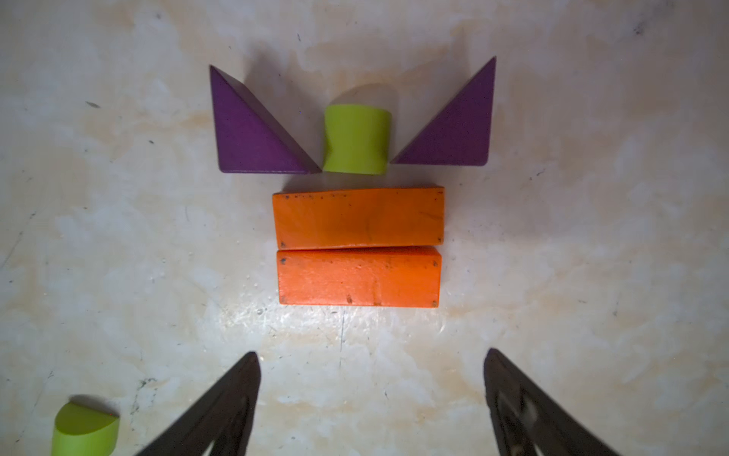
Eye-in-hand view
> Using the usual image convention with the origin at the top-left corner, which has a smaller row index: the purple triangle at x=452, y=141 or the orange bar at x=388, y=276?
the purple triangle
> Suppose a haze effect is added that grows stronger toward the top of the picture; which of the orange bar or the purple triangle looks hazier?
the purple triangle
